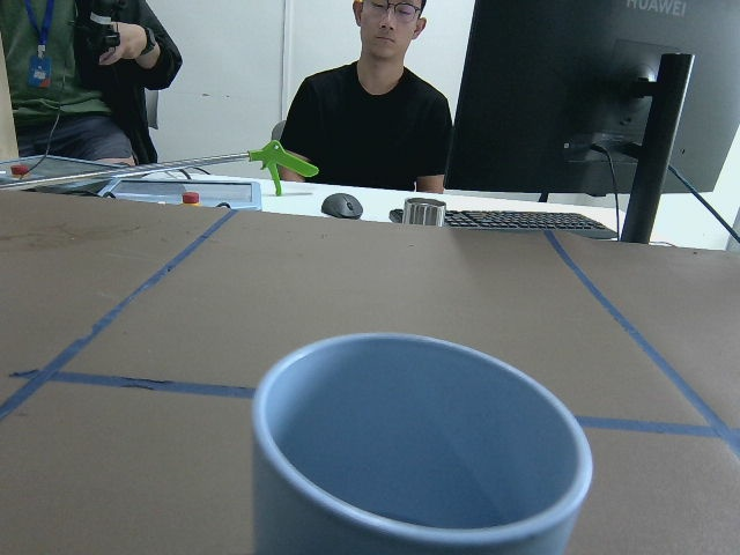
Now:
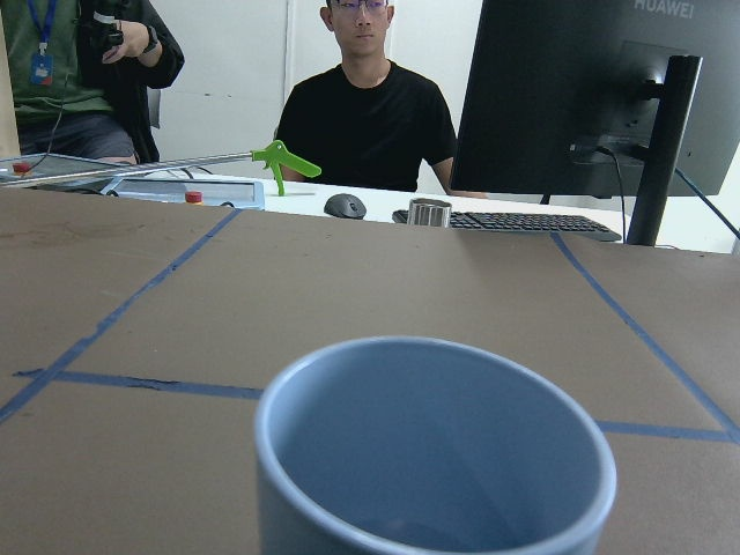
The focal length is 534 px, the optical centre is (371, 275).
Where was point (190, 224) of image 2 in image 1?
[186, 226]
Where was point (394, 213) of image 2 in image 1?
[391, 212]
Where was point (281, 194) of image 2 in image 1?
[278, 194]
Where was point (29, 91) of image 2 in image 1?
[27, 93]
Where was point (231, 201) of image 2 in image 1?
[228, 202]
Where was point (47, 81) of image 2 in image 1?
[46, 83]
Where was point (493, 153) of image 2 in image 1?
[487, 152]
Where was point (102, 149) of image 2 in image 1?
[100, 151]
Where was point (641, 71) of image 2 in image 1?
[633, 69]
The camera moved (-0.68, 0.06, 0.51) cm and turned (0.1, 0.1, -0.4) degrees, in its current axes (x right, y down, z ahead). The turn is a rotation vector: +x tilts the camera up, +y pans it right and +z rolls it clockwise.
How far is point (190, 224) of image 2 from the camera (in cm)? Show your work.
Same point in image 1: (186, 226)
Lens distortion: small
Corrected for the turn = (186, 226) rotated by (-0.1, -0.1, 0.4) degrees = (185, 226)
Parallax in x = 185 - 190 = -5 px, too small to triangulate
Estimated depth: about 60.3 cm
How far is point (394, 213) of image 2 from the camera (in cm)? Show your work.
Same point in image 1: (391, 212)
Lens distortion: small
Corrected for the turn = (391, 212) rotated by (-0.1, -0.1, 0.4) degrees = (390, 213)
Parallax in x = 390 - 394 = -4 px, too small to triangulate
Estimated depth: about 109.8 cm
